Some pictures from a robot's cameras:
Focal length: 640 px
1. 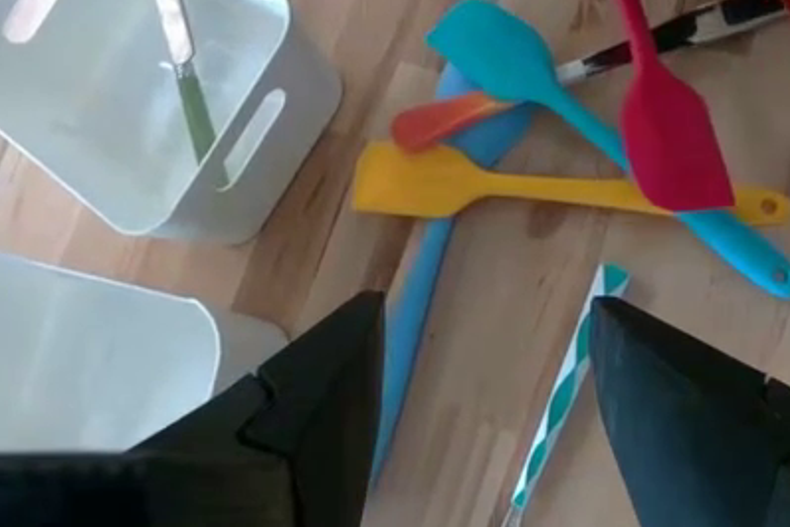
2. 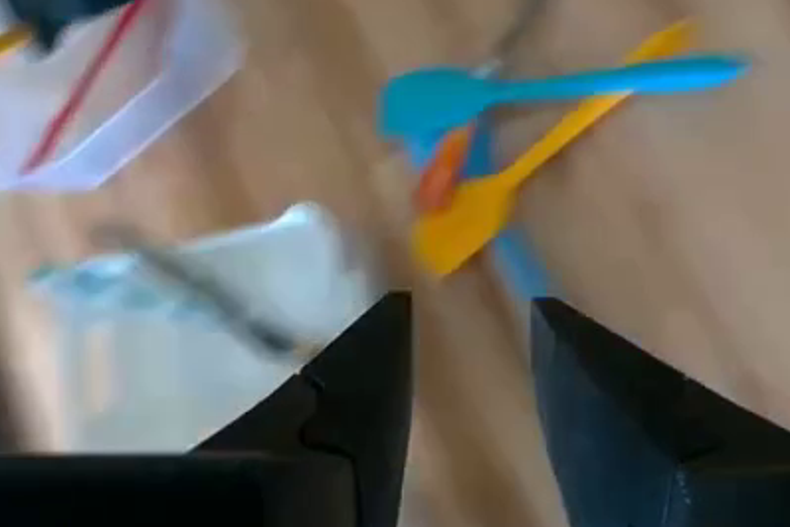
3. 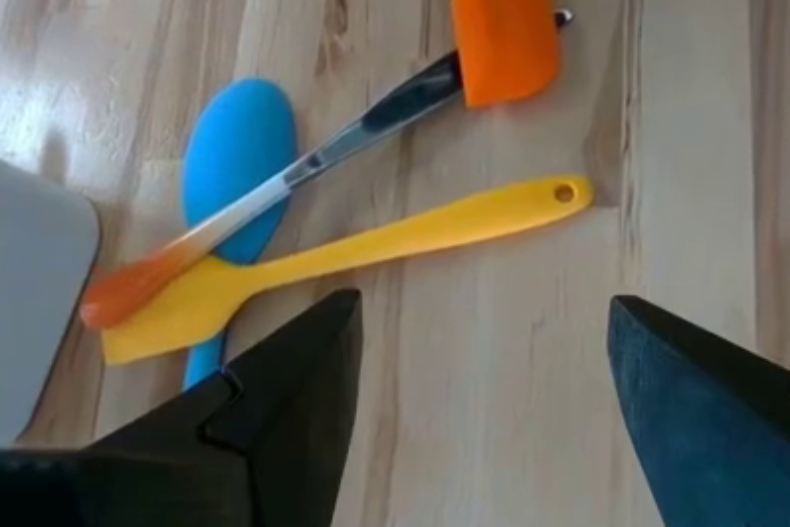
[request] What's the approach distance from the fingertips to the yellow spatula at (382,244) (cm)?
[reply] 13.2 cm
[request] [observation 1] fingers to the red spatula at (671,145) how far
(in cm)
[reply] 18.4 cm
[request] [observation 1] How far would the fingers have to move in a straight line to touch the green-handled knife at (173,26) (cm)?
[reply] 32.9 cm
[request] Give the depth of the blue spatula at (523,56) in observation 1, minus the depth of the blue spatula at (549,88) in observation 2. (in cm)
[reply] -6.2 cm
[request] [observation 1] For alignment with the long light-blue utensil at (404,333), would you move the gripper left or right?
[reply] Left
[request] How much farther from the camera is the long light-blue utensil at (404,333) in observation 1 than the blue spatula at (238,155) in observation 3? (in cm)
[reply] 5.0 cm
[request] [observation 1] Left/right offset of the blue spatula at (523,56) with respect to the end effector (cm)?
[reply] 3.8 cm right
